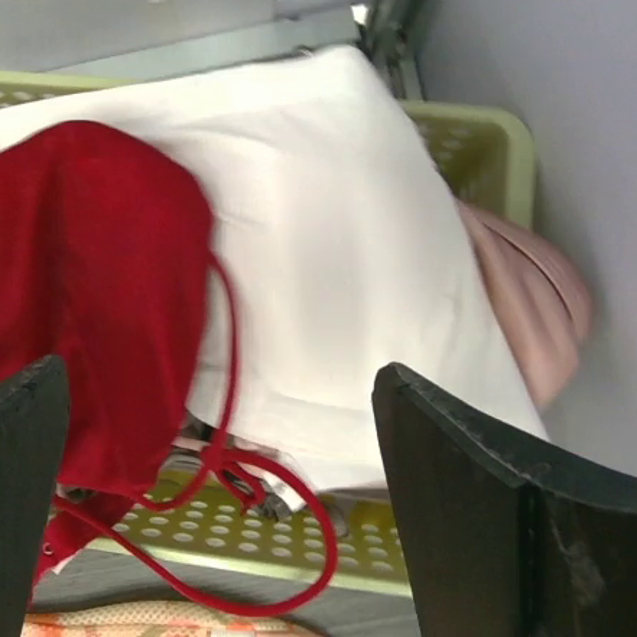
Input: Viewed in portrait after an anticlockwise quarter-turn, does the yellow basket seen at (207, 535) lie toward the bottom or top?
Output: bottom
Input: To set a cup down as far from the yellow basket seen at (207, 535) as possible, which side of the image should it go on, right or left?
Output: right
